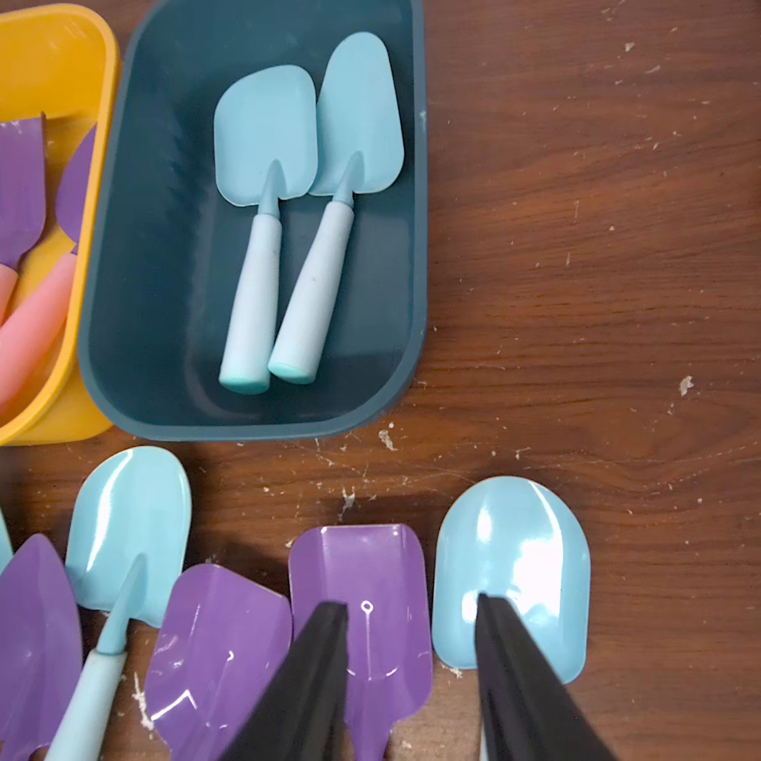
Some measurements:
Input: Suppose you drive the end effector forward by 6 in. Would you still come up short of the purple blade at (388,574)? True or false?
Output: False.
Input: How much does the wrist need to advance for the fingertips to be even with the light-blue blade at (526,539) (inches)? Digits only.
Output: 3.6
Input: Measure the sideways offset of the purple blade at (388,574) from the jaws. (in inches) Digits only. Use signs: + is right.
Output: -0.3
Input: Are the gripper and the light-blue blade at (526,539) aligned to within 1.5 in? True or false?
Output: False.
